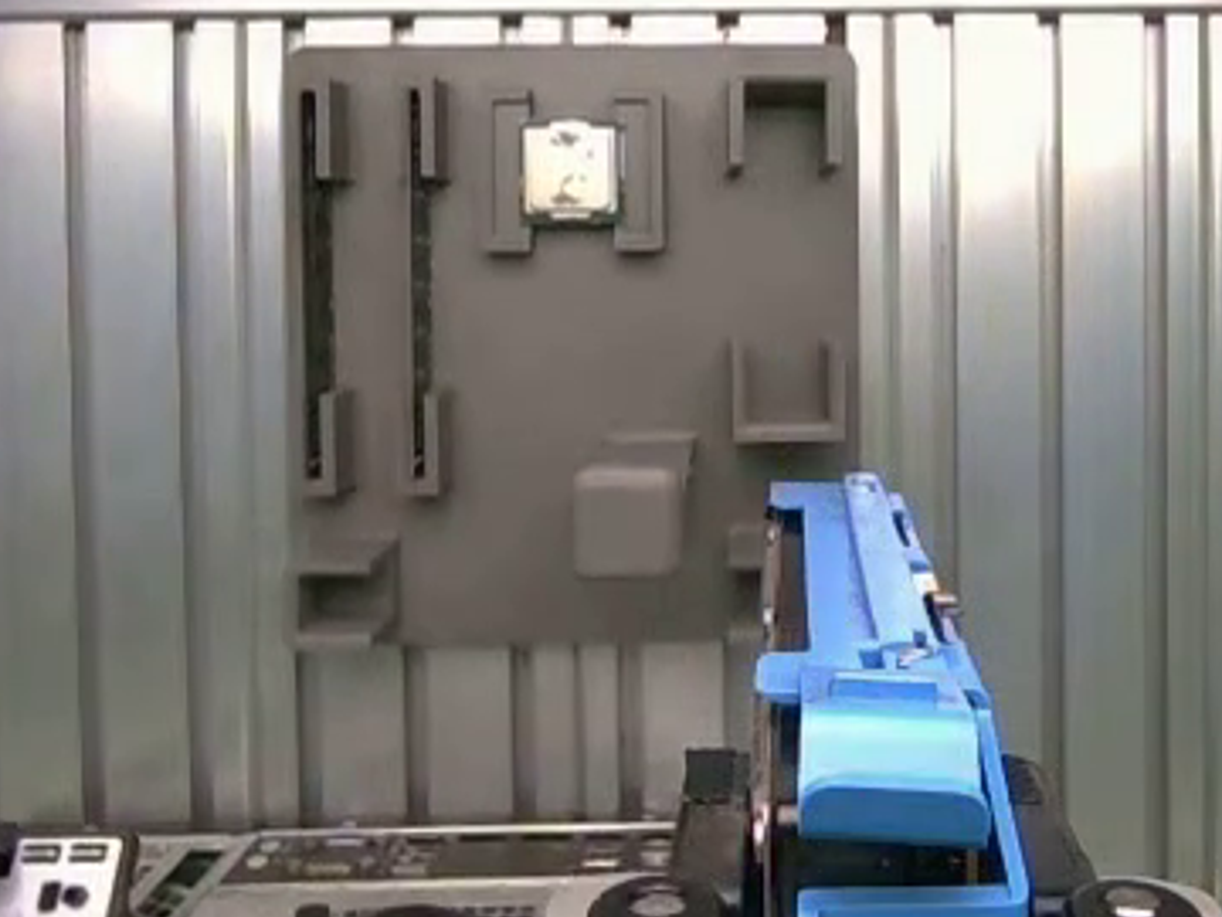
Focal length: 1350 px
Operator: Looking at the grey parts tray, how wide is it? No need to be exact.
Robot: 20 centimetres
Operator: For this image, determine the depth of the grey parts tray. No need to be exact.
Robot: 48 centimetres
